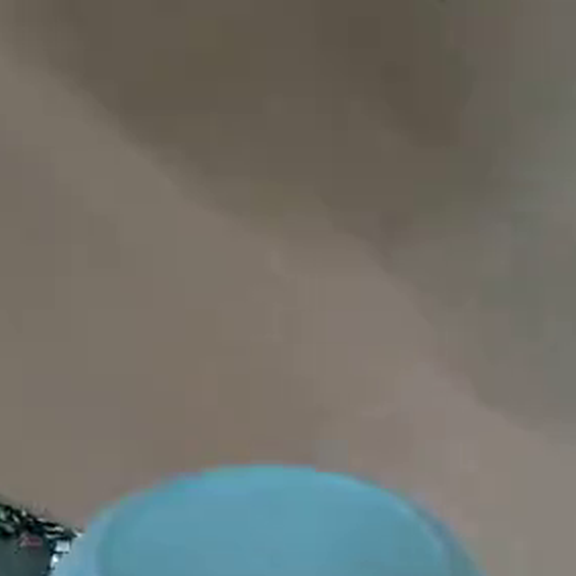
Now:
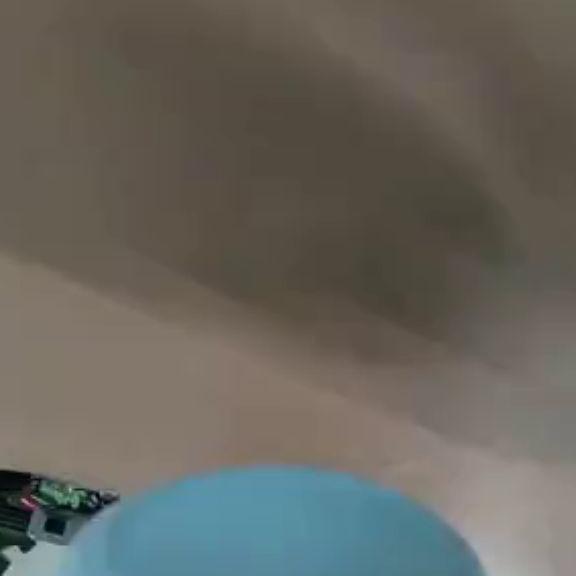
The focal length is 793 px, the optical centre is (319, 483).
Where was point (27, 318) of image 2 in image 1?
[29, 137]
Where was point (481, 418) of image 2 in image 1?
[495, 285]
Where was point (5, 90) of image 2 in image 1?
out of view
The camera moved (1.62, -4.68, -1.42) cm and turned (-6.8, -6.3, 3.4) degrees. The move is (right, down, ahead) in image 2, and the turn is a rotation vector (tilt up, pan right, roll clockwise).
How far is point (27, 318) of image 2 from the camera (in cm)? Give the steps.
Same point in image 1: (29, 137)
Lens distortion: small
Corrected for the turn = (29, 137) rotated by (6.8, 6.3, -3.4) degrees = (87, 50)
Shift in y = 50 - 318 = -268 px
Pixels from centre = 50 - 483 = -433 px
Depth = (focal length * move down - pixels from centre * move ahead) / shift = (793 * (-4.68) - (-433) * (-1.42)) / (-268) = (-3711.24 - 614.86) / (-268) = -4326.1 / (-268) = 16.1 cm
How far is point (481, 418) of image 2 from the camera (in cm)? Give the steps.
Same point in image 1: (495, 285)
Lens distortion: small
Corrected for the turn = (495, 285) rotated by (6.8, 6.3, -3.4) degrees = (582, 160)
Shift in y = 160 - 418 = -258 px
Pixels from centre = 160 - 483 = -323 px
Depth = (focal length * move down - pixels from centre * move ahead) / shift = (793 * (-4.68) - (-323) * (-1.42)) / (-258) = (-3711.24 - 458.66) / (-258) = -4169.9 / (-258) = 16.2 cm
